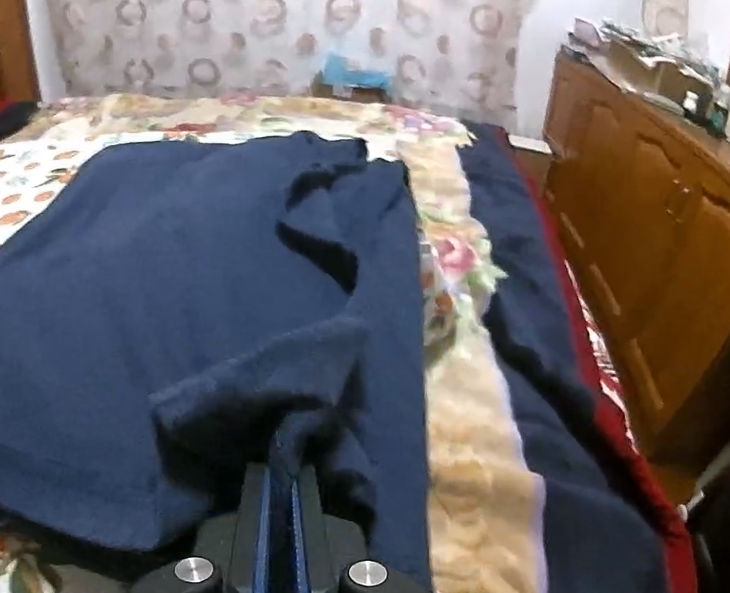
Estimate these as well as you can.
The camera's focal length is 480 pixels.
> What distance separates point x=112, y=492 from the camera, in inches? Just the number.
5.1
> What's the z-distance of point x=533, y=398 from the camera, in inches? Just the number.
23.2
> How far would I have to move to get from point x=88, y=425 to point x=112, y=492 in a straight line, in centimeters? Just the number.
2.9
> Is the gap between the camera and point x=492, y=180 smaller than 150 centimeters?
Yep.
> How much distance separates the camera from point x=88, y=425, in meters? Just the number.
0.145
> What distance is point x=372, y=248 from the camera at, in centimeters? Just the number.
28.5
